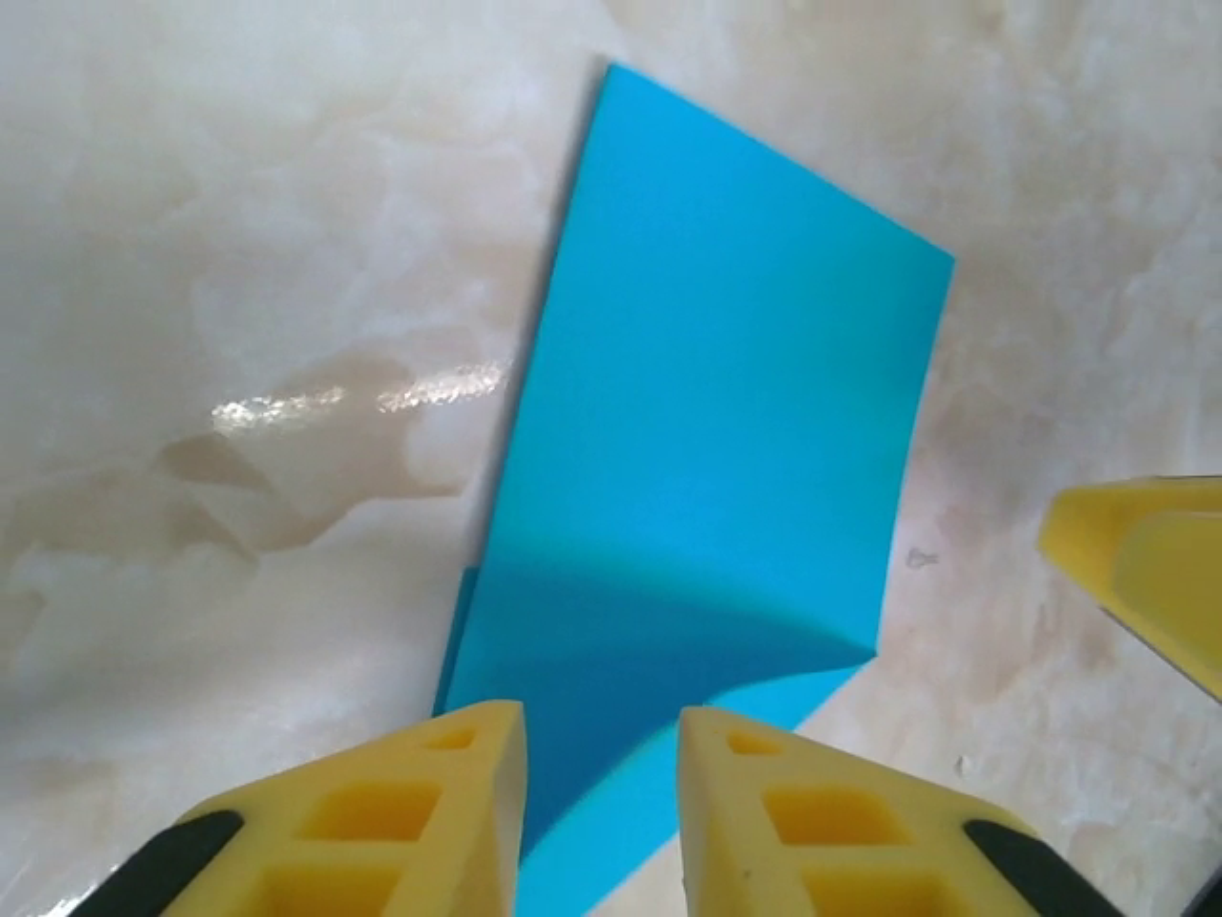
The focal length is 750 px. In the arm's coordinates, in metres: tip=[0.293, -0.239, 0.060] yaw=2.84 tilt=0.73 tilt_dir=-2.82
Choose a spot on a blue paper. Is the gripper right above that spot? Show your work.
Blue paper: at (694, 514)
Spot straight below the gripper: (445, 647)
Gap right in the picture ≈ 0.054 m
Gap up in the picture ≈ 0.020 m
Picture right, in the arm's axes = (cos(yaw), sin(yaw)) = (cos(2.84), sin(2.84)) = (-0.955, 0.297)
Picture up, in the arm's axes = (-sin(yaw), cos(yaw)) = (-0.297, -0.955)
Move = gap right * picture right + gap up * picture up = 0.054 * (-0.955, 0.297) + 0.020 * (-0.297, -0.955) = (-0.058, -0.003) m
Goal = tip + move = (0.293, -0.239) + (-0.058, -0.003) = (0.235, -0.242) m
Length of the move = sqrt((-0.058)^2 + (-0.003)^2) = 0.058 m
Lined up (within 0.02 m)? 0.058 >= 0.02, so no
